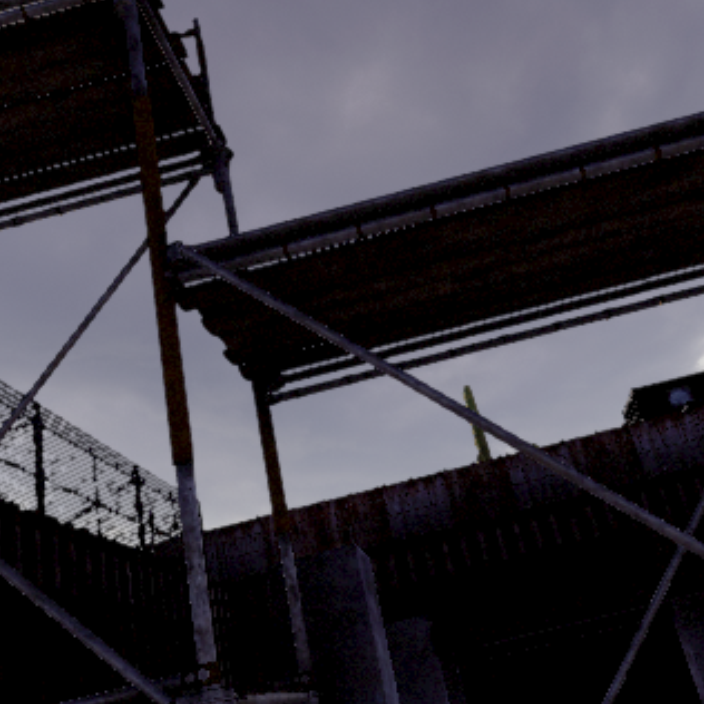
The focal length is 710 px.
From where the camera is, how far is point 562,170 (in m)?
3.52

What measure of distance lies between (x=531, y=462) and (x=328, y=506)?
258 inches

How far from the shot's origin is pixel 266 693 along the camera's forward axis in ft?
10.3

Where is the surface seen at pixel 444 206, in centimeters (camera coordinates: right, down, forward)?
(43, -65, 334)

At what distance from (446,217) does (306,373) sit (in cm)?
159

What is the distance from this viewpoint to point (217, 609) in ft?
60.4

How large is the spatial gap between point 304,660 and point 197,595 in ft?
4.97

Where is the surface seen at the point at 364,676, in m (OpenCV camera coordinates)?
(0.08, 2.00, 4.18)

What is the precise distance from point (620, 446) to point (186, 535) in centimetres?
1852

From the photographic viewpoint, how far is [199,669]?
262 centimetres

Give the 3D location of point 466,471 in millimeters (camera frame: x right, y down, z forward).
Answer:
(3662, 3821, 21999)

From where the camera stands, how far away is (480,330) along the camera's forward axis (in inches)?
185

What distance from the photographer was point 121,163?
5.74m

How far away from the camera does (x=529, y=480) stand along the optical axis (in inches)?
846

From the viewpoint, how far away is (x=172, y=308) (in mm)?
3381

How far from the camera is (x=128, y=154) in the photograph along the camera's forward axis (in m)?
5.67
